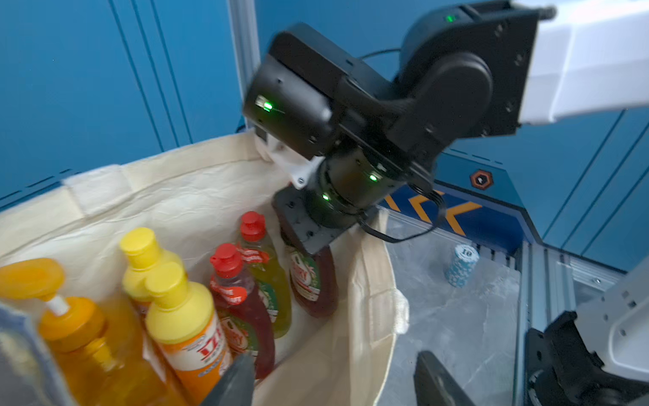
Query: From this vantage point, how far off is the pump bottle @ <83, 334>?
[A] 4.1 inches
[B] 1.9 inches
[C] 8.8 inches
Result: C
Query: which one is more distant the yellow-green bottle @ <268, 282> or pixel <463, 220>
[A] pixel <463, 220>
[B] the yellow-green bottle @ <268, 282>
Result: A
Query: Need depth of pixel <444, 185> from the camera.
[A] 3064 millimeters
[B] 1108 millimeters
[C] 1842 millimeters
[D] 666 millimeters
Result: D
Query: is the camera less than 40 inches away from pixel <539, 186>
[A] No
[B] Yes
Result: B
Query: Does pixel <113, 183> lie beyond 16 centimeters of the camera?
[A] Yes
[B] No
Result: A
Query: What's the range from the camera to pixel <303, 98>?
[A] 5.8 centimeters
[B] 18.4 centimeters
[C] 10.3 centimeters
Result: B
